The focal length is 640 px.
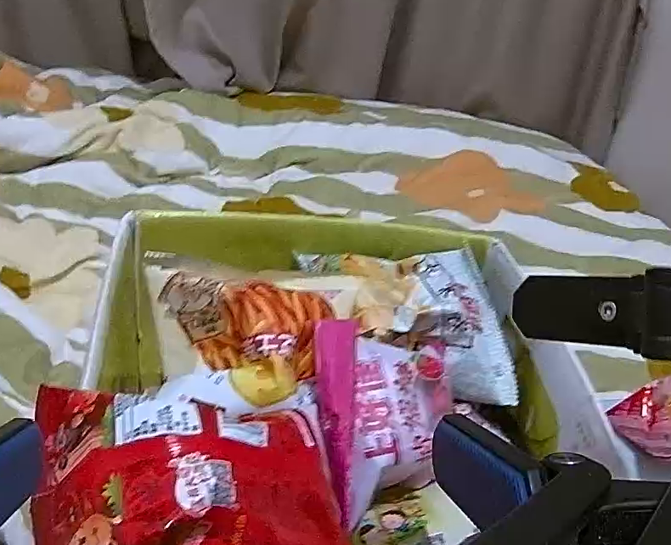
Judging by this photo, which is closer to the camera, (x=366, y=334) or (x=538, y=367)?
(x=366, y=334)

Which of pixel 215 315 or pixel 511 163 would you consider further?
pixel 511 163

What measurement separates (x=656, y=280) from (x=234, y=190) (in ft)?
2.970

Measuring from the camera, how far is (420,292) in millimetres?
356

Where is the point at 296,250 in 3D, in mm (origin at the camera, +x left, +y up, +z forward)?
(25, 14, 395)

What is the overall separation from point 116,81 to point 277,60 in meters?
0.352

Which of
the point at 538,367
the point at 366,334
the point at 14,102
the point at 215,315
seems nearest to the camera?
the point at 215,315

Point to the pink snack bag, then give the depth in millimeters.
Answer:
[386,412], 274 millimeters

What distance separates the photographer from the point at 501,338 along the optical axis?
0.356 meters

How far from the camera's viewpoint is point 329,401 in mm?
267

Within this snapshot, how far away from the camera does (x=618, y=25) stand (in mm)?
1408

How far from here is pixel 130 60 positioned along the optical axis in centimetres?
131.6

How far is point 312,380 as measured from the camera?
10.77 inches

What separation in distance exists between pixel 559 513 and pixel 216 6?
133.0cm

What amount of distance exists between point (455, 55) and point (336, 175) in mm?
602

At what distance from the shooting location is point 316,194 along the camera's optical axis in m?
1.013

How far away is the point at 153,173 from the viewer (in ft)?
3.170

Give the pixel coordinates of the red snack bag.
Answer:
[190,506]

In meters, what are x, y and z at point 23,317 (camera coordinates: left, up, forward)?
(0.338, -0.049, 0.628)
